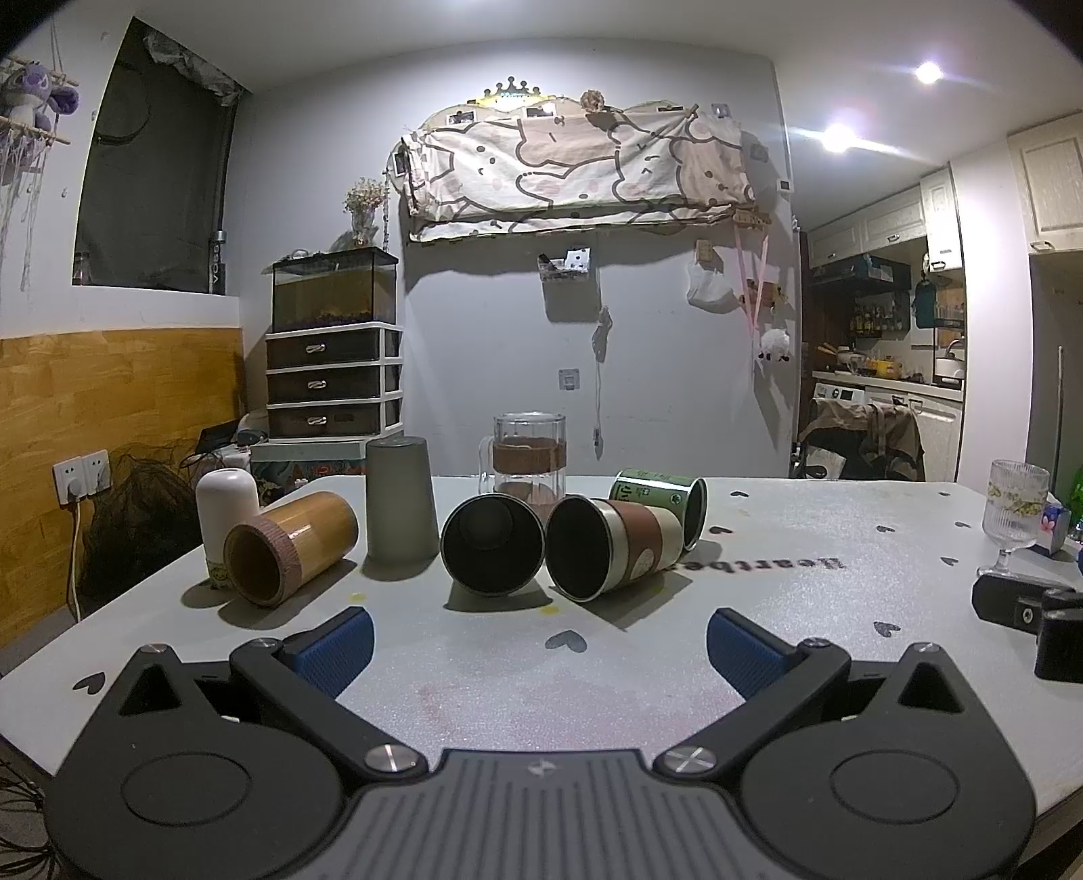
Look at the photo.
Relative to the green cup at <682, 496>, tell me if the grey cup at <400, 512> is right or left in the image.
left
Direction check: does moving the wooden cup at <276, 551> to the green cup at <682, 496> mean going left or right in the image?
right
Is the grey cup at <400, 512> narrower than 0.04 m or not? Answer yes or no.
No
